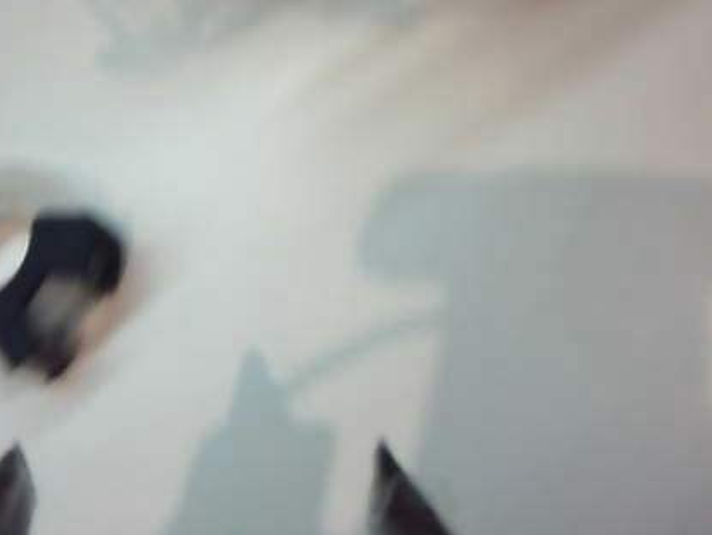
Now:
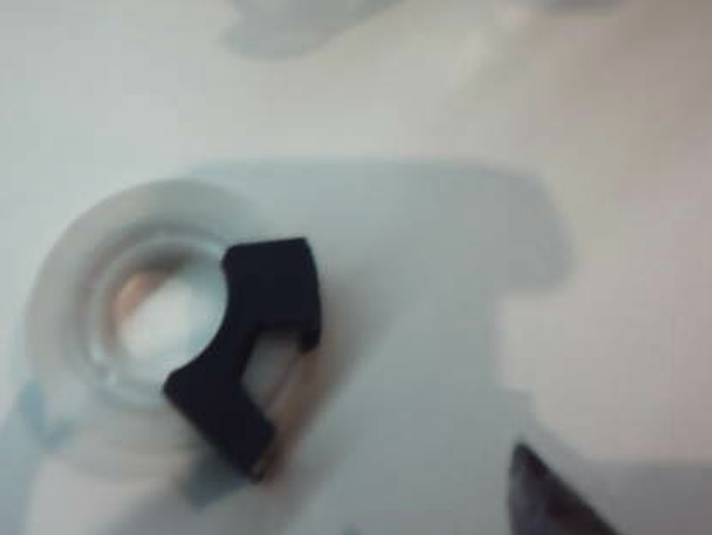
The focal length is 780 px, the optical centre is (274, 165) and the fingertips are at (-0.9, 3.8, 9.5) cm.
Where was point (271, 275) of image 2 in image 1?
[65, 232]
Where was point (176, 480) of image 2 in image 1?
out of view
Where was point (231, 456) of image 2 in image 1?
[12, 357]
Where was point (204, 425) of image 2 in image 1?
out of view
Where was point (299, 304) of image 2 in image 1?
[80, 254]
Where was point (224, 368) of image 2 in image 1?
[16, 295]
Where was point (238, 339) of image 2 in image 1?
[33, 276]
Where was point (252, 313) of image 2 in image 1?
[44, 258]
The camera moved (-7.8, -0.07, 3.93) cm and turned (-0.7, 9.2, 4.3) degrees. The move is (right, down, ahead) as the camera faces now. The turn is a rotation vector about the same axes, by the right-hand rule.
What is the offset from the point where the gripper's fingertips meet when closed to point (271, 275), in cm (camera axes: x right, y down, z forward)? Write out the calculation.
Match in image 1: (65, 232)
Lens distortion: small
Without the rotation = (65, 232) rotated by (0.7, -9.2, -4.3) degrees = (-70, 247)
Parallax in x = -70 - 271 = -341 px
Pixels from centre = -70 - 274 = -344 px
Depth = (focal length * move right - pixels from centre * move ahead) / parallax = (780 * (-7.8) - (-344) * 3.93) / (-341) = (-6084 - (-1351.92)) / (-341) = -4732.08 / (-341) = 13.9 cm
Right of the camera = (x - centre x) * depth / focal length = (271 - 274) * 13.9 / 780 = -0.1 cm
Down from the camera = (y - centre y) * depth / focal length = (275 - 165) * 13.9 / 780 = 2.0 cm
From the fingertips = (right, down, depth) - fingertips = (-0.1, 2.0, 13.9) - (-0.9, 3.8, 9.5) = (0.8, -1.8, 4.4) cm
Between the fingers? no
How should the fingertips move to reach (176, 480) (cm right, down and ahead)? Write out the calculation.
Match in image 1: out of view, so can't triangulate
Estimated depth: about 14.0 cm
Right of the camera = (x - centre x) * depth / focal length = (176 - 274) * 14.0 / 780 = -1.8 cm
Down from the camera = (y - centre y) * depth / focal length = (480 - 165) * 14.0 / 780 = 5.7 cm
From the fingertips = (right, down, depth) - fingertips = (-1.8, 5.7, 14.0) - (-0.9, 3.8, 9.5) = (-0.9, 1.9, 4.5) cm
Between the fingers? no
